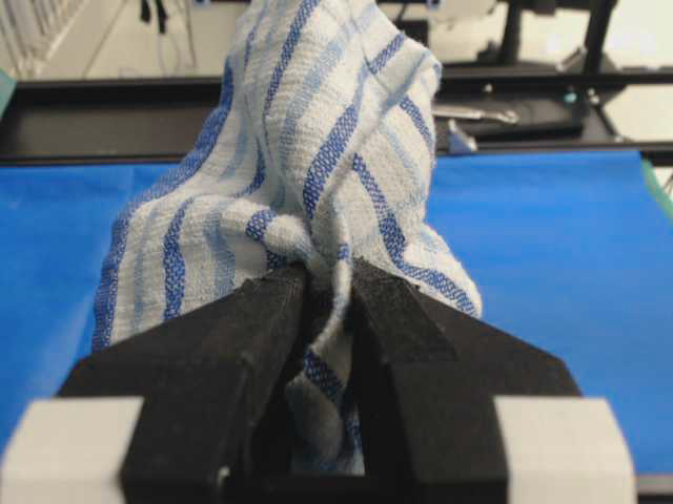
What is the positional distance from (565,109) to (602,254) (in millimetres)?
273

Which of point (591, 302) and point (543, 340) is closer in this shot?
point (543, 340)

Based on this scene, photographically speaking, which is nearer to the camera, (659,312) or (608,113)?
(659,312)

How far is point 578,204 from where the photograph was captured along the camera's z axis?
629 mm

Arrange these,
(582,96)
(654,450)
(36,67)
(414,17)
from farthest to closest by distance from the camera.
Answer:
(36,67)
(414,17)
(582,96)
(654,450)

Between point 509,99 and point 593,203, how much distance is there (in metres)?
0.226

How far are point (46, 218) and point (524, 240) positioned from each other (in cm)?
44.0

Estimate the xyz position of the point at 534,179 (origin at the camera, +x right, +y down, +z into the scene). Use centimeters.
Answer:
(20.8, -6.8, 66.1)

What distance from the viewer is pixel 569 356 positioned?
0.104 metres

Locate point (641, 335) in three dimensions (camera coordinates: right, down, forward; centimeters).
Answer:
(5.0, 1.4, 10.5)

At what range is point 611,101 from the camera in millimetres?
800

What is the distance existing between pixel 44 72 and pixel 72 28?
29.8 cm

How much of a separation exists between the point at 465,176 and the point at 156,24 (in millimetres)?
1262

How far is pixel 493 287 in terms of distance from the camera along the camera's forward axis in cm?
13.9

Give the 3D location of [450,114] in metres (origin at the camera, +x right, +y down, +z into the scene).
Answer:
(0.146, -0.154, 0.775)

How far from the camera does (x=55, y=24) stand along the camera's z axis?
2340 mm

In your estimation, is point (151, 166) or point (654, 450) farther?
point (151, 166)

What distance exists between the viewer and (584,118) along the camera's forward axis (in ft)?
2.521

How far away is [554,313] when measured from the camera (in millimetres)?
117

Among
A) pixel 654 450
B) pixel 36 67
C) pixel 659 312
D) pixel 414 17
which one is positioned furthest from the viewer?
pixel 36 67

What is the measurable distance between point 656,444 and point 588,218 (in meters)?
0.562

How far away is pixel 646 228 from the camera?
0.600m

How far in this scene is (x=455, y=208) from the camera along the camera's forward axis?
62.9 centimetres
